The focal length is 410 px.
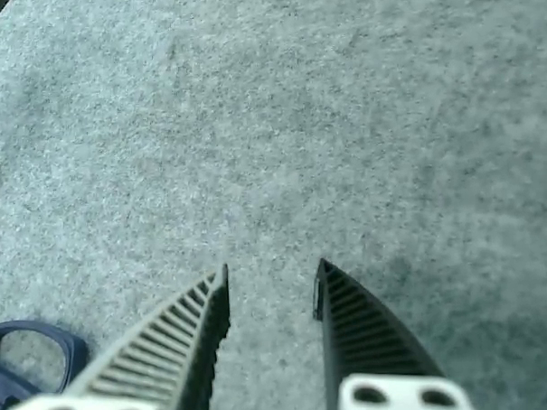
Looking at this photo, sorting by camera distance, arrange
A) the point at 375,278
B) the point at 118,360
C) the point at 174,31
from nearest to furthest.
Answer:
1. the point at 118,360
2. the point at 375,278
3. the point at 174,31

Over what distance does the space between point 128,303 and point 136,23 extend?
17.2 cm

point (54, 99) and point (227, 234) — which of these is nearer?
point (227, 234)

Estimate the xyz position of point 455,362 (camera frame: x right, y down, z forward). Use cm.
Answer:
(6.3, 5.5, 14.7)

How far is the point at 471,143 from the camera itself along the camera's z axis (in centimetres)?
16.7

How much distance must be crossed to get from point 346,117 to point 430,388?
0.446 ft

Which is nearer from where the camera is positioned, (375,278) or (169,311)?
(169,311)

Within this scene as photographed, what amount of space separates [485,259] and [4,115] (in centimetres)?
29.4

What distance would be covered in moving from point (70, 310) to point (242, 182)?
107 mm

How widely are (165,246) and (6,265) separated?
10.2cm

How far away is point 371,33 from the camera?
19.6 centimetres

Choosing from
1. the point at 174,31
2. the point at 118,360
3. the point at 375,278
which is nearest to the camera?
the point at 118,360

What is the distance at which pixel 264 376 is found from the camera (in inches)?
6.48

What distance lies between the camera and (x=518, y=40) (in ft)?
0.57

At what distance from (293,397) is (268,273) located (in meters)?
0.05

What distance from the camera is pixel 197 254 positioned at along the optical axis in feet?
0.62

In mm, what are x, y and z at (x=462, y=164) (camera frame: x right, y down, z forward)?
(75, -16, 166)

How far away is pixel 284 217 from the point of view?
182mm

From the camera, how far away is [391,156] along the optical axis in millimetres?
175

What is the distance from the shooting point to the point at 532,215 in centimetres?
15.3

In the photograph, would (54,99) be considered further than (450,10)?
Yes

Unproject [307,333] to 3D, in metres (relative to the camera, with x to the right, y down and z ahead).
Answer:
(0.014, 0.051, 0.164)

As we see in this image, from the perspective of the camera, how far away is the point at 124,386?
0.08m
